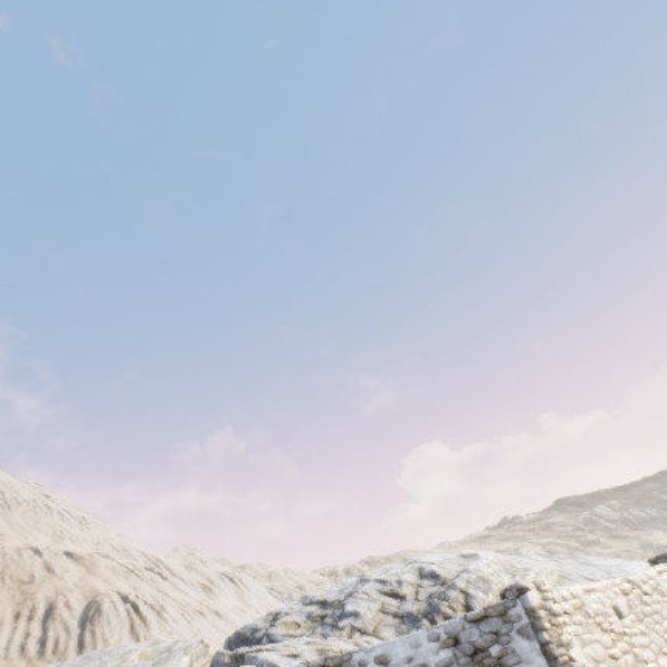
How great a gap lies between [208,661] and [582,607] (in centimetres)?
1145

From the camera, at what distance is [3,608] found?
38669 millimetres

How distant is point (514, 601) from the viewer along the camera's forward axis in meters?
8.51

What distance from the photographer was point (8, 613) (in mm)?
38001

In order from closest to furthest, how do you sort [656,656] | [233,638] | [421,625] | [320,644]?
1. [656,656]
2. [320,644]
3. [421,625]
4. [233,638]

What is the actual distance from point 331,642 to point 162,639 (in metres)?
7.90

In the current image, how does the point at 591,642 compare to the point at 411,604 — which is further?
the point at 411,604

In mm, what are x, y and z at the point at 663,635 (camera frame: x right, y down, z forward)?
(6763, 6295, 10060)

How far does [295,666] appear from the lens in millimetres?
9093

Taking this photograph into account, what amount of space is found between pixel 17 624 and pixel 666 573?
1783 inches

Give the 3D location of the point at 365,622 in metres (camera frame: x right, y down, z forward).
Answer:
(1.02, 9.65, 15.55)

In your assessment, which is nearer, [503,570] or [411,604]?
[411,604]

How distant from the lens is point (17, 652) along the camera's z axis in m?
33.1

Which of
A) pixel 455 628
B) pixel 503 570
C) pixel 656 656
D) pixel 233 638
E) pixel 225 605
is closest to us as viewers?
pixel 455 628

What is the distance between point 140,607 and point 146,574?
12.9m

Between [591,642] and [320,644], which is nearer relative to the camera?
[591,642]

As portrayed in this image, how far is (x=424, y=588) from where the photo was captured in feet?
57.6

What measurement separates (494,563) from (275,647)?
34.4 feet

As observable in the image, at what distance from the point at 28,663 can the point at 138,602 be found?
10294 millimetres

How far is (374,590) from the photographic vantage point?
59.7 feet

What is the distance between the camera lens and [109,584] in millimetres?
45677

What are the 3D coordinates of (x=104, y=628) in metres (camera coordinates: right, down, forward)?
(-18.36, 23.80, 36.32)

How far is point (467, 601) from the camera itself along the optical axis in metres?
15.7
